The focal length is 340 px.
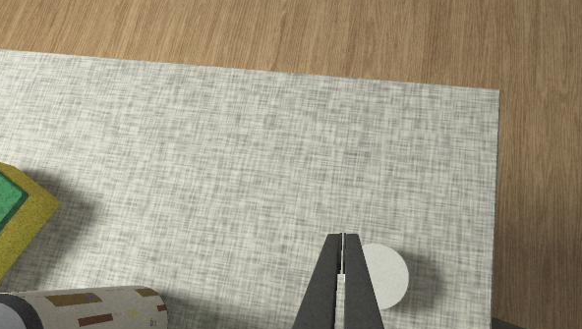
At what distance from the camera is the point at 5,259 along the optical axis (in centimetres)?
33.6

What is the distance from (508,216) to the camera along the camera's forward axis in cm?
101.7

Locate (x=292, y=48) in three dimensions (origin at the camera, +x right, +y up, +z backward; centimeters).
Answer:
(1.5, 46.2, -139.3)

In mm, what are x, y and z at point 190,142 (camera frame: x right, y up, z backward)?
(-96, 20, -346)

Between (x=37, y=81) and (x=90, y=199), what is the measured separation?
0.519ft

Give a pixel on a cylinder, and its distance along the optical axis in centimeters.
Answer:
[386, 274], 24.8 centimeters

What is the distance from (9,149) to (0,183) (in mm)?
77

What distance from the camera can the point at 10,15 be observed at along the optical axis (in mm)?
1768

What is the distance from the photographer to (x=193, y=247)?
31.2 centimetres

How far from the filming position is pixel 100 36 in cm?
161.7

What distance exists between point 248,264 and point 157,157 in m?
0.141

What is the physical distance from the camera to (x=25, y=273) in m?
0.340

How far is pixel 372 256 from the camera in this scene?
0.254 metres

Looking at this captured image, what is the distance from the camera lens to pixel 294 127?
32.7 centimetres

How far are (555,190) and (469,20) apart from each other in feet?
2.329
